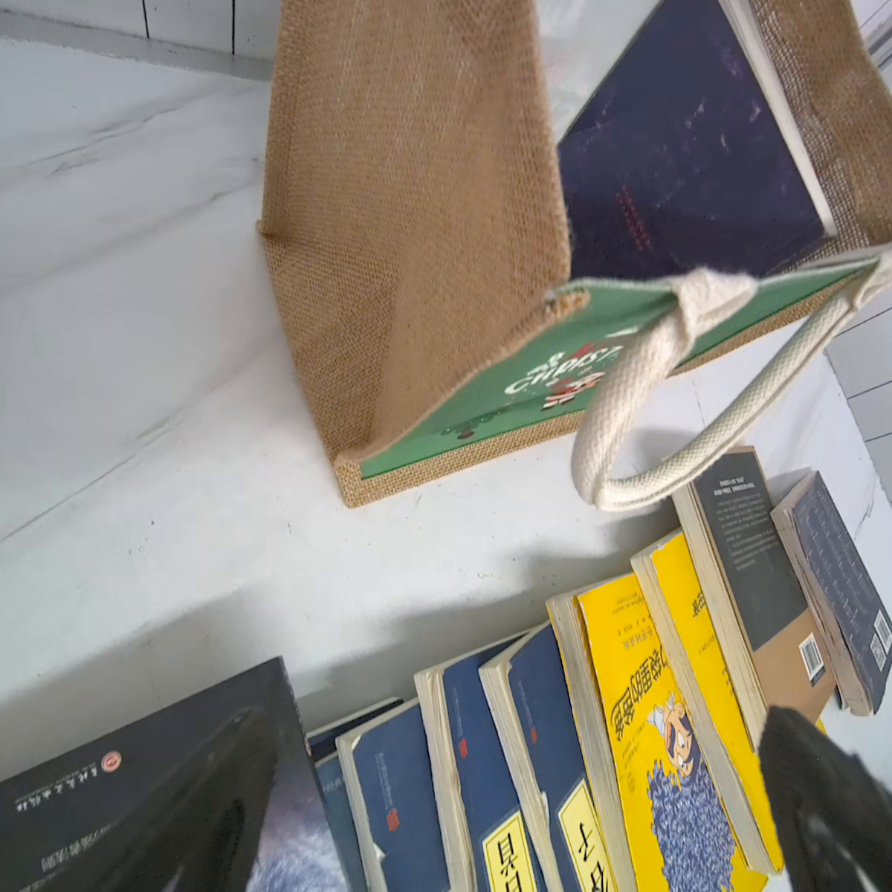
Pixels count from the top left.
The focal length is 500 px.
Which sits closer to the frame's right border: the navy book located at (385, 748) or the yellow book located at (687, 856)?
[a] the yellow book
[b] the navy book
[a] the yellow book
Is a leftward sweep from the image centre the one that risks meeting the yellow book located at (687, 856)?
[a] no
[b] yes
[a] no
